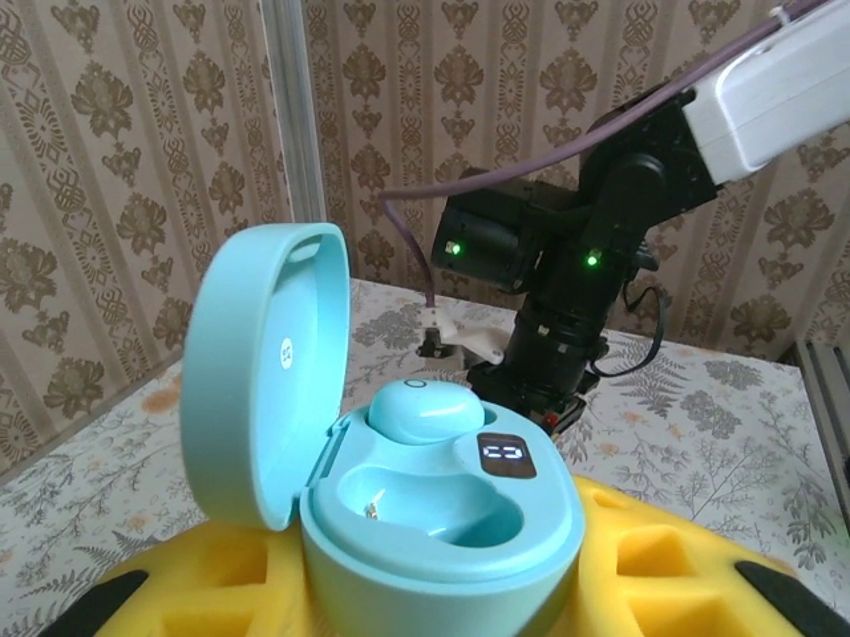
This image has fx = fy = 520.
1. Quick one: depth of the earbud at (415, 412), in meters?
0.087 m, roughly.
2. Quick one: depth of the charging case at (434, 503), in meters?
0.074 m, roughly.
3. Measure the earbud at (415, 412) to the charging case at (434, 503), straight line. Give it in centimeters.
Around 1.7 cm.
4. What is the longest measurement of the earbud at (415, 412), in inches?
Maybe 0.8 in.
